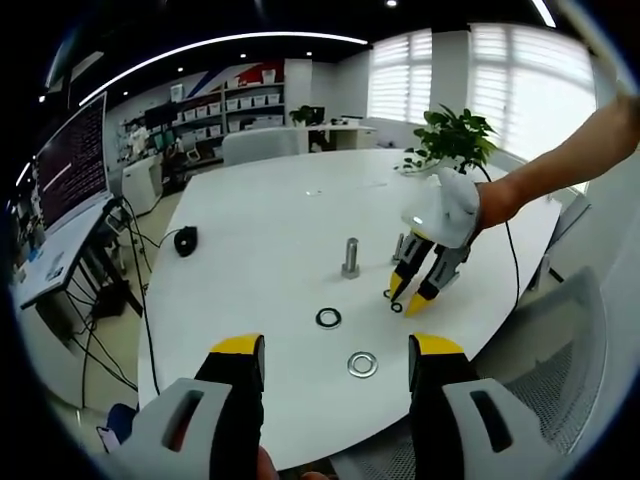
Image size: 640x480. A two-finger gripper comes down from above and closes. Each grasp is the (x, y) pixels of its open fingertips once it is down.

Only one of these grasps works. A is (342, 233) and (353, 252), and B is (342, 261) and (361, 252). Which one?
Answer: B

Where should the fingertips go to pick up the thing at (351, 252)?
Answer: [[338, 258], [364, 255]]

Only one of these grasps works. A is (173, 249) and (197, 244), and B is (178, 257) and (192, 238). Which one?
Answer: A

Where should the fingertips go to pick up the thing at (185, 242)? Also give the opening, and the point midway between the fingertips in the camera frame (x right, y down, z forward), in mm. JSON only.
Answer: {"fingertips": [[173, 246], [201, 237]], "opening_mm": 78, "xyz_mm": [-340, -5, 420]}

